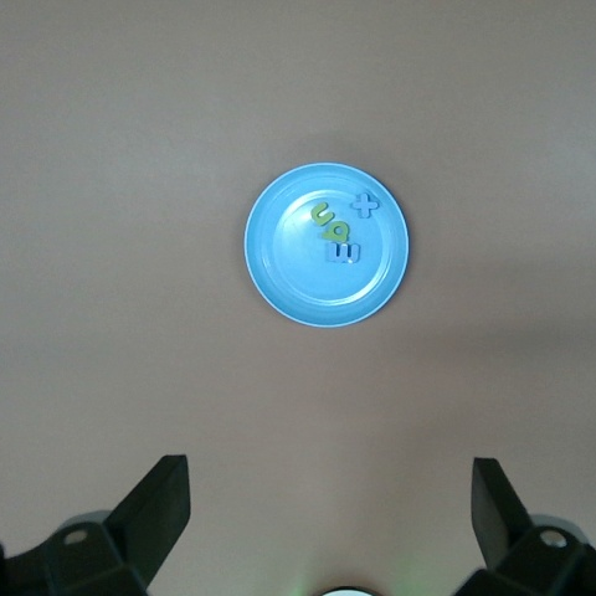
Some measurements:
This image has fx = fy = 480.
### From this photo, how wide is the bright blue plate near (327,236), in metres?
Around 0.199 metres, I'd say.

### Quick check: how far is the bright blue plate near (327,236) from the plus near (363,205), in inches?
Estimated: 2.3 inches.

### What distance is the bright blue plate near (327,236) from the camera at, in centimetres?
The depth is 60.1 centimetres.

